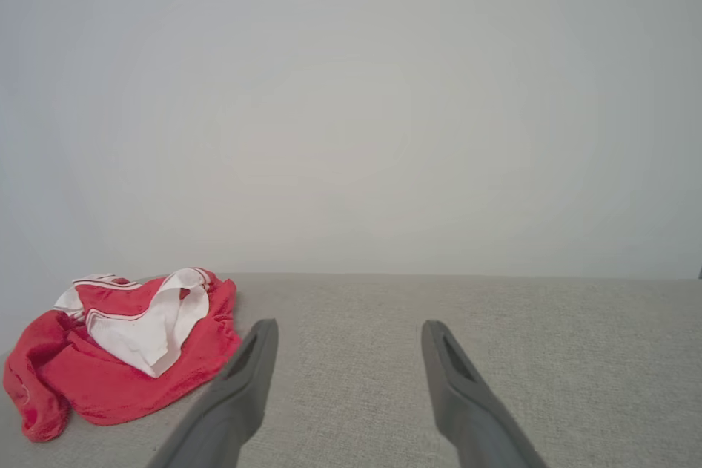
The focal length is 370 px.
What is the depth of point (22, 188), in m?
0.85
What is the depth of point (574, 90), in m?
0.47
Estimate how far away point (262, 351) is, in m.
0.09
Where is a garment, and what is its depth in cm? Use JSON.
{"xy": [126, 321], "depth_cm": 40.5}
